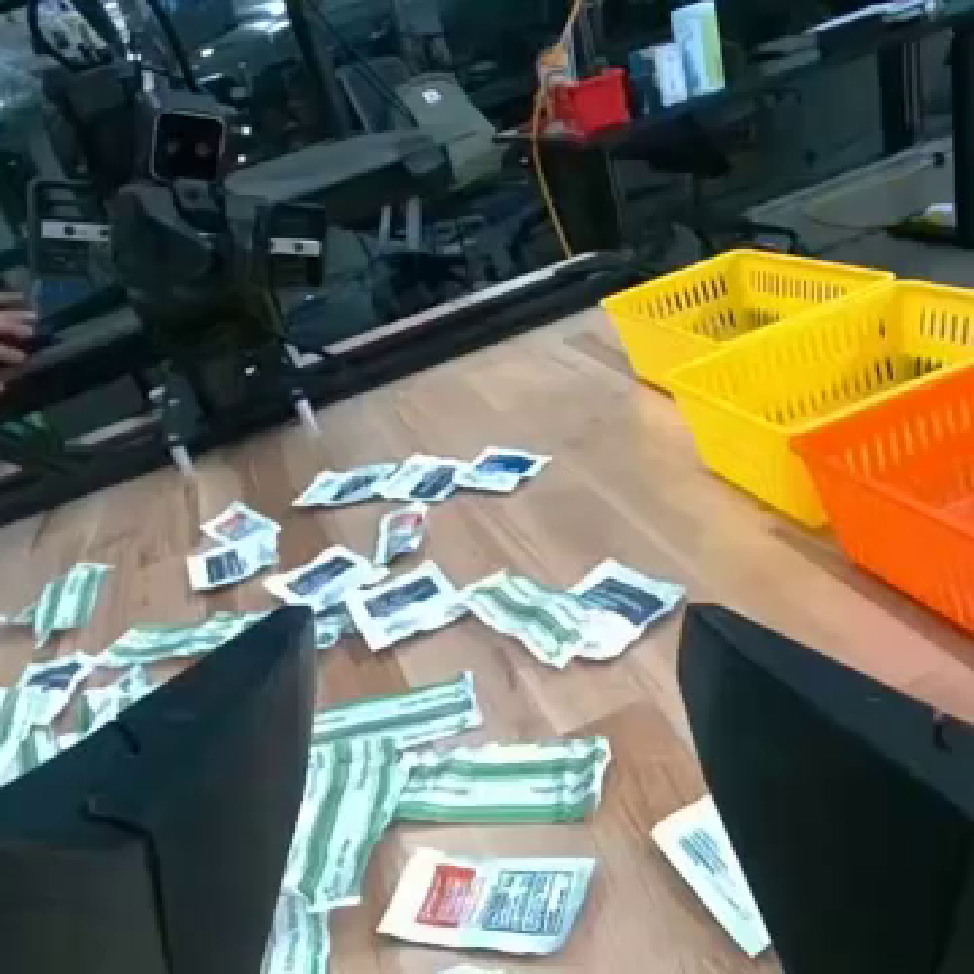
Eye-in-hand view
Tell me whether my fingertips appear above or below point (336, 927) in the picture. Above
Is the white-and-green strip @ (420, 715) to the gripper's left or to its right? Left
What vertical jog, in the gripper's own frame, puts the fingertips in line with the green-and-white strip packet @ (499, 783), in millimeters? 155 mm down
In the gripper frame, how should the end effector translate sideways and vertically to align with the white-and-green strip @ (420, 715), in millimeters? 15 mm left, 158 mm down
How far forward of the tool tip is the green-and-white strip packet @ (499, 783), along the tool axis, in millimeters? 162 mm
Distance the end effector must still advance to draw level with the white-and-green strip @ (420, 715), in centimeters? 20.8 cm
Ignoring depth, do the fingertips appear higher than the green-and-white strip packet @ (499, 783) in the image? Yes
